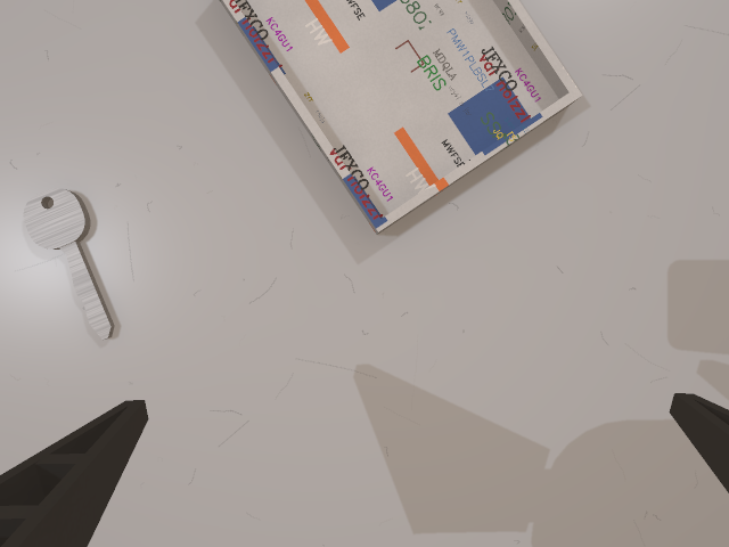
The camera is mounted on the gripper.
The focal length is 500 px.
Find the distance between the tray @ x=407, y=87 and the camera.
0.16 meters
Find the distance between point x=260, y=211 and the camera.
0.17 meters
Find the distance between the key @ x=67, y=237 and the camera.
0.16 meters
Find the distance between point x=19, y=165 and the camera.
0.17 meters
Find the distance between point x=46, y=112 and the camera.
0.17 meters
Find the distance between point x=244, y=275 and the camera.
0.17 meters
